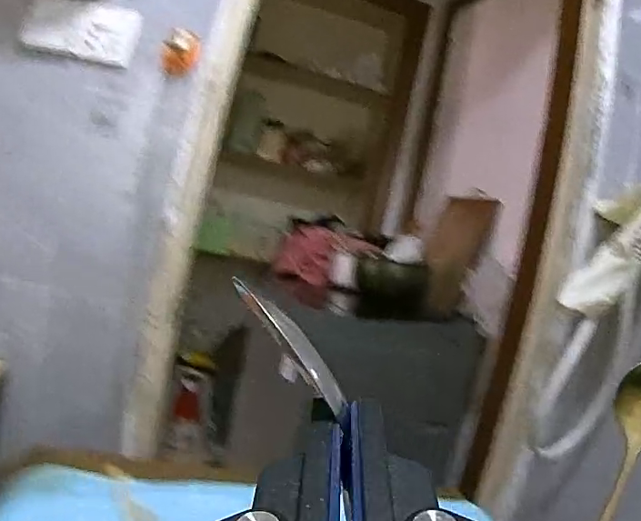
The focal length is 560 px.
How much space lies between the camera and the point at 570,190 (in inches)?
41.02

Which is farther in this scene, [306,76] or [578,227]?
[306,76]

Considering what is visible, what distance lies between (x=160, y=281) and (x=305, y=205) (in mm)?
1467

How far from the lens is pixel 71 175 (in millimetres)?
756

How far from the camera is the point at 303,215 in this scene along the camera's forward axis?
2.249m

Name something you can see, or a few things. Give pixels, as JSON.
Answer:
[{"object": "silver spoon", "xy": [290, 345]}]

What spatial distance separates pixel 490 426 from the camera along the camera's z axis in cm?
110.9

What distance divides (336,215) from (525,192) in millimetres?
896

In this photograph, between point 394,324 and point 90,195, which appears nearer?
point 90,195

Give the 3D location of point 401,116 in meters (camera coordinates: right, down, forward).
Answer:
(0.326, -0.585, 2.205)

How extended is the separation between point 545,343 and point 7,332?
0.955 meters

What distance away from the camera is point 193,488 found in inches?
19.38

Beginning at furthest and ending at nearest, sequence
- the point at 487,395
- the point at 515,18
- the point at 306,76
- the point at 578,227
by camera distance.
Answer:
1. the point at 306,76
2. the point at 515,18
3. the point at 487,395
4. the point at 578,227

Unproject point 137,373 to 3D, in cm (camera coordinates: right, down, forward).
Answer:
(-28.3, 17.3, 82.0)

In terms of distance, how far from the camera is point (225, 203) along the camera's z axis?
7.107ft

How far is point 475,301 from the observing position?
138.4 centimetres

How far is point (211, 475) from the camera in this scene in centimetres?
53.5

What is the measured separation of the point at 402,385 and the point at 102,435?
782 millimetres
